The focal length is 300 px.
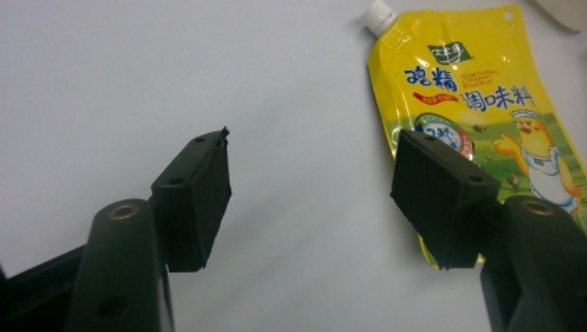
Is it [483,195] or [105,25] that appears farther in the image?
[105,25]

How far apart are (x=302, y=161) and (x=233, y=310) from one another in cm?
9.6

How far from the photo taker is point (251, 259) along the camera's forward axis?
0.552ft

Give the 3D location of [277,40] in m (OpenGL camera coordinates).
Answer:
(-0.012, 0.096, -0.228)

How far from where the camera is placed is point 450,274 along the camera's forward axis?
0.601ft

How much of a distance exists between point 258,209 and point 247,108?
2.74 inches

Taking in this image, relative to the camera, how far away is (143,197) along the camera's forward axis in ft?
0.562

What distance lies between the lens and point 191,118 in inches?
7.64

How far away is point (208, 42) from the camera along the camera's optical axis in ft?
0.715

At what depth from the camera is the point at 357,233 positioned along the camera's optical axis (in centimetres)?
18.4

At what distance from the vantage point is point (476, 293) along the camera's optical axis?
18.1 cm

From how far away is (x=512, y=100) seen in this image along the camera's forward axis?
223 millimetres

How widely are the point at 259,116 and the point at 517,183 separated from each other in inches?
6.64

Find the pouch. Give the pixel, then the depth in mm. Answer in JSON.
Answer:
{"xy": [486, 97], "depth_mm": 225}

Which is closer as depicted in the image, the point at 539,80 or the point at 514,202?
the point at 514,202

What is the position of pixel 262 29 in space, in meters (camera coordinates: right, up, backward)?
(-0.024, 0.105, -0.230)

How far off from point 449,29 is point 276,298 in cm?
24.6

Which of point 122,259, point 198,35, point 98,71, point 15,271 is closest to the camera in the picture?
point 122,259
